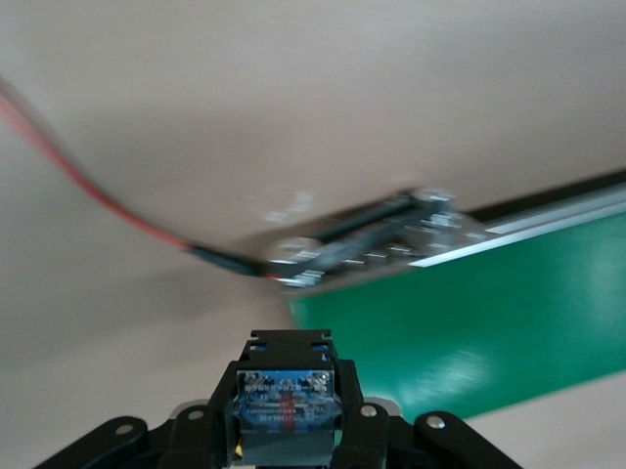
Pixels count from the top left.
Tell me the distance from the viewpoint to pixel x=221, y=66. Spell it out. Two hundred twenty-eight millimetres
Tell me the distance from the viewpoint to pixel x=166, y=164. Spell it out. Two hundred forty-six millimetres
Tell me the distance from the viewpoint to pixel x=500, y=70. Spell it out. Two hundred fifty-eight millimetres
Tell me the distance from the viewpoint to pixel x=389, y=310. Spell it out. Two hundred thirty-nine millimetres
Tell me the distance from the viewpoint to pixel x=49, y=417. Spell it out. Three hundred ten millimetres
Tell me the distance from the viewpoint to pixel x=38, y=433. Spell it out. Three hundred fifteen millimetres
